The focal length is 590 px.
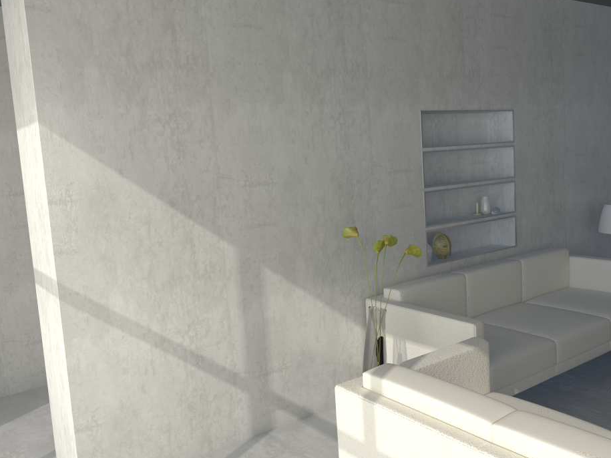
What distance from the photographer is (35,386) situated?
4027 mm

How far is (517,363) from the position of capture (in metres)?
2.99

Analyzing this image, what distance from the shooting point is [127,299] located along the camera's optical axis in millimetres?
2684

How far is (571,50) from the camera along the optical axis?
4.56 meters

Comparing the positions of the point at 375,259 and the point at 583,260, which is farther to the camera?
the point at 583,260

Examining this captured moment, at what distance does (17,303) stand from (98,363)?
5.37 ft

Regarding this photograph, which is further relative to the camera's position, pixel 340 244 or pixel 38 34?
pixel 340 244

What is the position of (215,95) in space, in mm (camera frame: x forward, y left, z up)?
(2869, 436, 648)

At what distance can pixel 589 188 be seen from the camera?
190 inches

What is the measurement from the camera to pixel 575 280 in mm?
4286

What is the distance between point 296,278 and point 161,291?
2.50ft

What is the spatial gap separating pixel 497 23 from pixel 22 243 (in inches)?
139

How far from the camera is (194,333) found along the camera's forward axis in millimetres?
2884

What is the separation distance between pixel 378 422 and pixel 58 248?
58.8 inches

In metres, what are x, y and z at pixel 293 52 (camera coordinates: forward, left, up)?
(3.11, 0.06, 0.93)

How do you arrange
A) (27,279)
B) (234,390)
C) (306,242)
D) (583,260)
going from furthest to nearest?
(583,260)
(27,279)
(306,242)
(234,390)

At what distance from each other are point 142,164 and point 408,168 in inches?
65.7

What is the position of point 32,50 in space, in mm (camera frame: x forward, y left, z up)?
(2399, 1101, 720)

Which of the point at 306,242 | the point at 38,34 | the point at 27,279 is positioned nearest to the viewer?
the point at 38,34

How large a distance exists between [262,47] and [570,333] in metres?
2.28

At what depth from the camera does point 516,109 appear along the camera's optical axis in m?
4.21

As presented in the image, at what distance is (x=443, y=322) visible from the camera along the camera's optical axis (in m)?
2.97

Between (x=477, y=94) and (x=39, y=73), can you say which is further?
(x=477, y=94)
